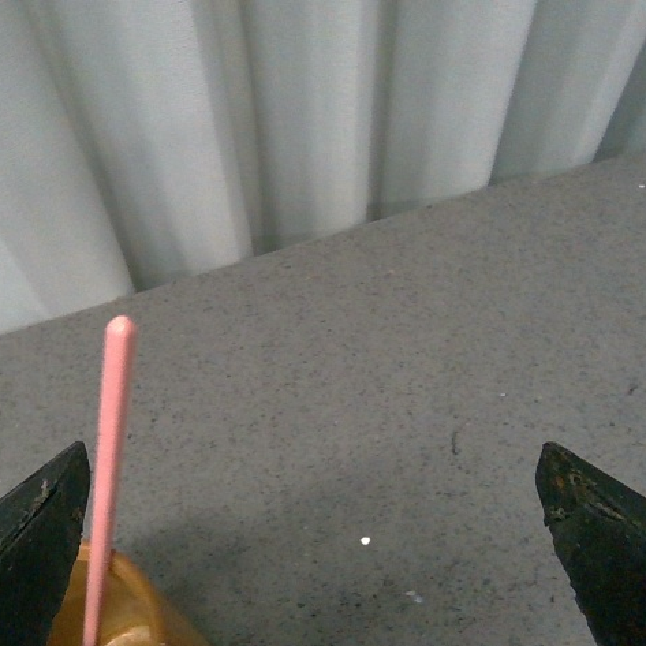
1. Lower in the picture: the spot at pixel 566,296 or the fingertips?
the fingertips
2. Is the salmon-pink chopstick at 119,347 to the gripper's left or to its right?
left
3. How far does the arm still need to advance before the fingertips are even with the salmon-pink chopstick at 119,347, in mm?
52
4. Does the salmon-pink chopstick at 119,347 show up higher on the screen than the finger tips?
yes
